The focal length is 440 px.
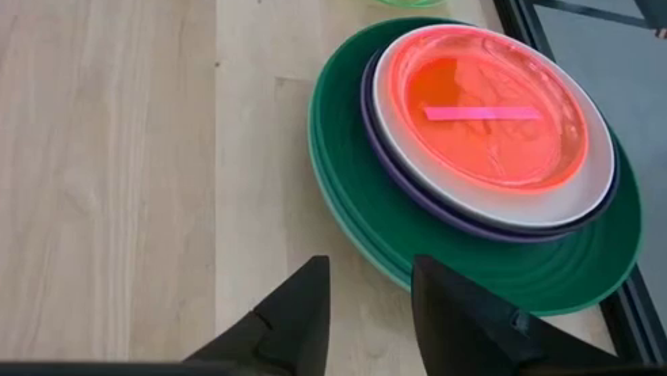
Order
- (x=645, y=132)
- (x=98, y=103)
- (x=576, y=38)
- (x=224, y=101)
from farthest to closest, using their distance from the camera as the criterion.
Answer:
(x=576, y=38) > (x=645, y=132) > (x=224, y=101) > (x=98, y=103)

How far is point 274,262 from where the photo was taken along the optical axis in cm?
28.9

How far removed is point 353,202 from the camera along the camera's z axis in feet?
0.881

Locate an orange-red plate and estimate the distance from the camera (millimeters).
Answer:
[487,91], 353 millimeters

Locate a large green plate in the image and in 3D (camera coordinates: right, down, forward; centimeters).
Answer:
(568, 269), at (15.6, 5.4, 29.2)

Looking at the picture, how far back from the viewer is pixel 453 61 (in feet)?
1.172

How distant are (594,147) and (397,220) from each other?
0.168 metres

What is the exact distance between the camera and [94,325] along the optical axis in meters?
0.242

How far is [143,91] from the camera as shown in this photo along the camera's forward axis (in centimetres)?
31.8

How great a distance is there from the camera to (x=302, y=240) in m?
0.302

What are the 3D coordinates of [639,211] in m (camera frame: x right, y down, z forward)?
(0.221, 0.017, 0.319)

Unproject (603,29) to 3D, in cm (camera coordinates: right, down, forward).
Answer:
(139.8, -82.1, 229.6)

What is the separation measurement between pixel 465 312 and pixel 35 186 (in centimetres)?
28.2

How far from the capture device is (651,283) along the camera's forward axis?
157.4 centimetres

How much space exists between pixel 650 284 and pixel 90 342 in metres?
1.859

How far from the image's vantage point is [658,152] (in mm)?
1941

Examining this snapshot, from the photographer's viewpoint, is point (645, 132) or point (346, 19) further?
point (645, 132)

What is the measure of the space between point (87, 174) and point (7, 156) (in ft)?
0.157

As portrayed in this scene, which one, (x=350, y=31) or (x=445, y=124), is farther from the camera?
(x=350, y=31)
